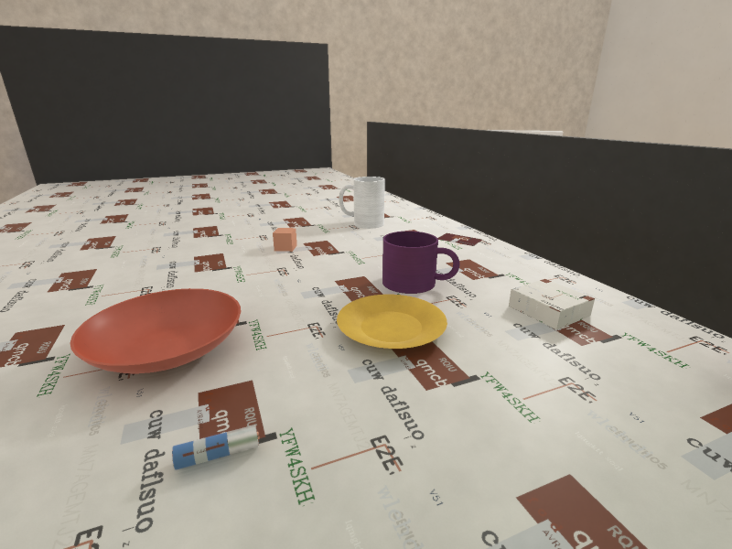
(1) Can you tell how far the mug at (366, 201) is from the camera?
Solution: 0.927 m
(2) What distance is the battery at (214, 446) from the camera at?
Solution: 0.320 m
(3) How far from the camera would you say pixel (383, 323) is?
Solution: 0.525 m
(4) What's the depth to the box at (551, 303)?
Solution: 0.525 m
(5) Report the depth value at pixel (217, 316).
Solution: 0.522 m
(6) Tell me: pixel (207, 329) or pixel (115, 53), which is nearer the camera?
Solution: pixel (207, 329)
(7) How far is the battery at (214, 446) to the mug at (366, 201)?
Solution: 0.693 m
